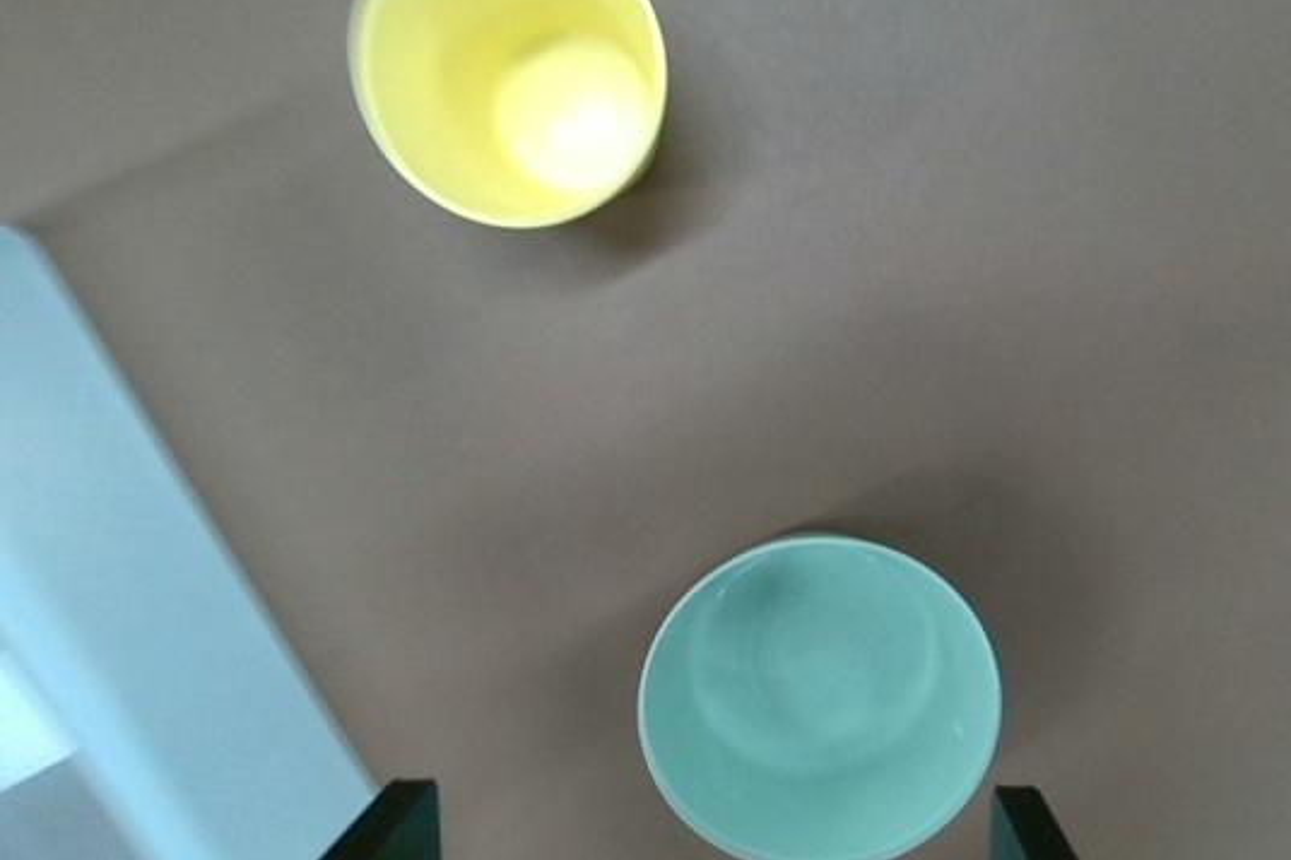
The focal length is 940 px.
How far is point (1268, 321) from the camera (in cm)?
32.9
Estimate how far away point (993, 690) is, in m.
0.319
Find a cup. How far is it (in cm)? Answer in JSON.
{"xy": [822, 680], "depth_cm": 35.3}
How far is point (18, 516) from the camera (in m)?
0.254
